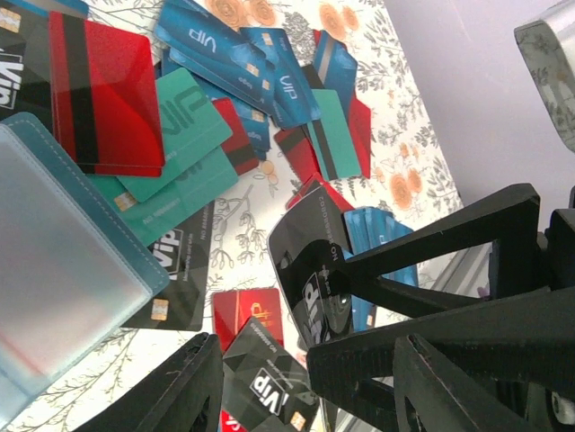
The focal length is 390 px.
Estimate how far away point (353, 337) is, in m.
0.110
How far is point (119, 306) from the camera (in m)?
0.174
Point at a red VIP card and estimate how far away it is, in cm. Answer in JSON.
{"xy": [103, 76], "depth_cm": 21.6}
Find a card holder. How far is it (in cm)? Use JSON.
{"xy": [39, 272], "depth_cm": 16.3}
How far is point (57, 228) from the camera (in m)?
0.163
